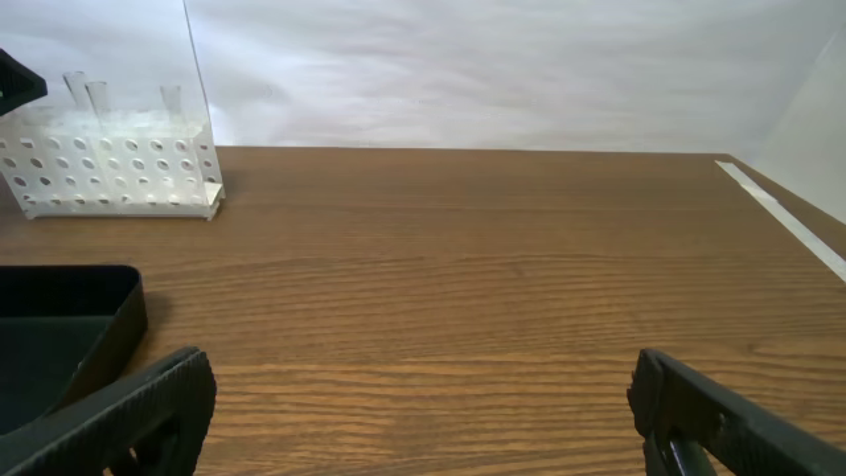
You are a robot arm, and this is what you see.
With the gripper as reference, the tray at (60, 329) sits to the left.
Laterally, the rack at (114, 161) lies away from the gripper tips by 30.2 cm to the left.
The gripper's remaining advance to be level with the rack at (114, 161) is 28.2 cm.
